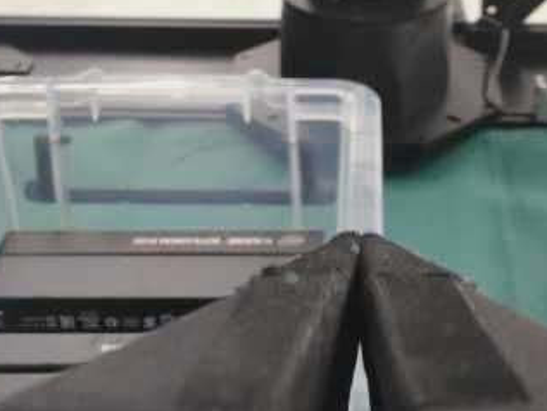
If you stretched a string from pixel (273, 83) straight to pixel (21, 116), how long would it be, in cm? Roughly is fine. Leave out the unit.
11
Could you figure out which of pixel (145, 297) and pixel (344, 19) is farther away?
pixel (344, 19)
Depth of pixel (273, 83) from the viewer, in cm? Roughly is fine. Leave out the unit.
48
Of pixel (442, 66) and pixel (21, 116), which one is farther from the camera?
pixel (442, 66)
Could you estimate how far pixel (140, 318) is from the camera, in cm? Roughly is fine. Leave out the unit.
44
